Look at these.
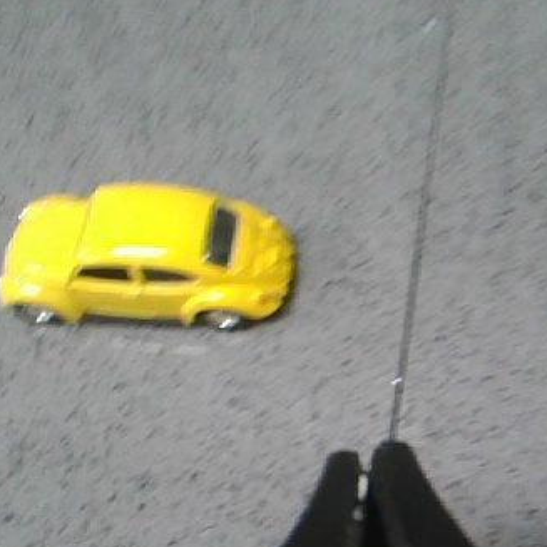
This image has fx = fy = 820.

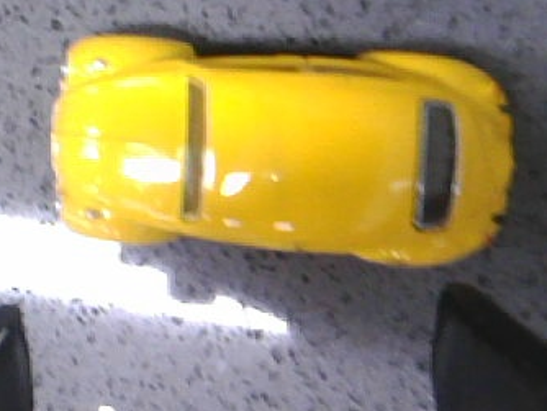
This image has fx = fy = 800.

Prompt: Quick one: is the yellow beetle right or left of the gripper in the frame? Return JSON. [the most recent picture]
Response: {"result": "right"}

